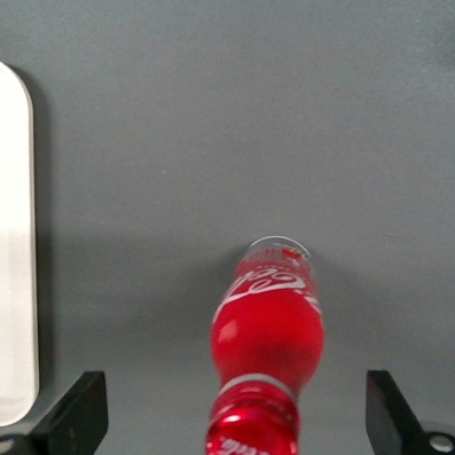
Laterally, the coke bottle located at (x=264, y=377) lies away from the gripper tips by 11 mm right.
